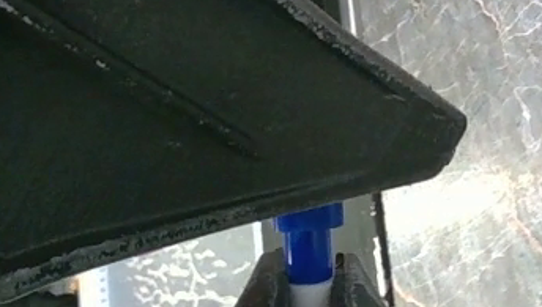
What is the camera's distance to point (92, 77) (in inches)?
3.89

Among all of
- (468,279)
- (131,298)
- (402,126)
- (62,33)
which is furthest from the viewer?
(131,298)

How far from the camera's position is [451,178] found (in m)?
0.301

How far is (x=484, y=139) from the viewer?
0.933 ft

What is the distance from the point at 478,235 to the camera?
285 mm

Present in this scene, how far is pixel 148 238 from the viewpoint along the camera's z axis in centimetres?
10.3

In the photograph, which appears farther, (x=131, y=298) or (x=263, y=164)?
(x=131, y=298)

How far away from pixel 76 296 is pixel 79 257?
94.1 centimetres

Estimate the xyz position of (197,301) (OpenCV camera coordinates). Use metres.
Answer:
(-0.055, 0.115, 0.527)

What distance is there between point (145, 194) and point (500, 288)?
8.23 inches

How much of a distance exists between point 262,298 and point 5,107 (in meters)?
0.049

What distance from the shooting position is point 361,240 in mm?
355

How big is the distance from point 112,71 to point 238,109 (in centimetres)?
2.0

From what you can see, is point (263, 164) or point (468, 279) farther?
point (468, 279)

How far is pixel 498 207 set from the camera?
0.906 ft

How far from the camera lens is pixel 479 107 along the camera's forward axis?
11.33 inches

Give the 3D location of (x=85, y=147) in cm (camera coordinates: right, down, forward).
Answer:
(-2.6, -0.1, 10.0)

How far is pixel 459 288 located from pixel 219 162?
0.215m

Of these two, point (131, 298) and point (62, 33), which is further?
point (131, 298)

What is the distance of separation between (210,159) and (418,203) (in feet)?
0.751

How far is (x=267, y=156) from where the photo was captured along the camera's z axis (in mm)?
109

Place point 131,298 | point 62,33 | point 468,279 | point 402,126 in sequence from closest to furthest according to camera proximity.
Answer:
point 62,33 → point 402,126 → point 468,279 → point 131,298

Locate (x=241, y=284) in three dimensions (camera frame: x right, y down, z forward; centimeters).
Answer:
(-1.9, 9.0, 46.6)
